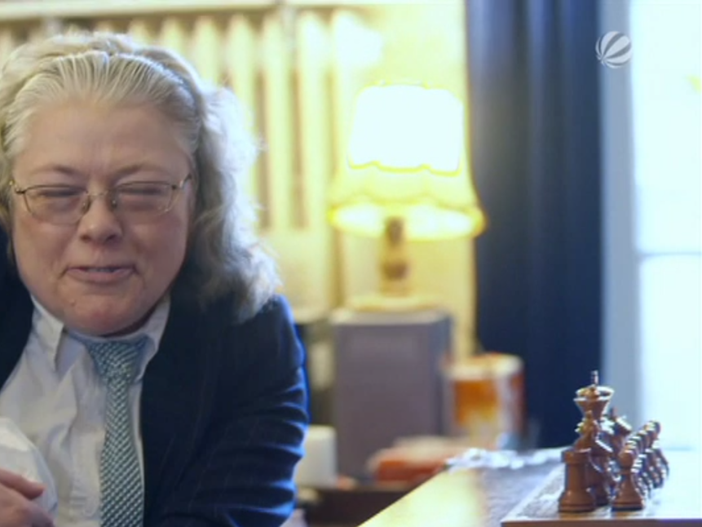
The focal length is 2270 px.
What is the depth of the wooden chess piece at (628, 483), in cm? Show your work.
Endpoints: (630, 450), (621, 510)
Real size ≈ 4.2 cm
Size in the image = √((630 − 621)² + (510 − 450)²) = 61 px
Depth = focal length × real size ÷ size in the image = 2270 × 4.2 ÷ 61 = 156.3 cm
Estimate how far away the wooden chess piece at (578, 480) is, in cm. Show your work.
Endpoints: (577, 449), (577, 512)
Real size ≈ 4.3 cm
Size in the image = 512 − 449 = 63 px
Depth = focal length × real size ÷ size in the image = 2270 × 4.3 ÷ 63 = 154.9 cm
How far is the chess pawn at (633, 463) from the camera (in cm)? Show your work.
Endpoints: (640, 430), (630, 505)
Real size ≈ 5.4 cm
Size in the image = √((640 − 630)² + (505 − 430)²) = 76 px
Depth = focal length × real size ÷ size in the image = 2270 × 5.4 ÷ 76 = 161.3 cm
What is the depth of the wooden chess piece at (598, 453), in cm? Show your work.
Endpoints: (593, 419), (598, 506)
Real size ≈ 6.0 cm
Size in the image = √((598 − 593)² + (506 − 419)²) = 87 px
Depth = focal length × real size ÷ size in the image = 2270 × 6.0 ÷ 87 = 156.6 cm
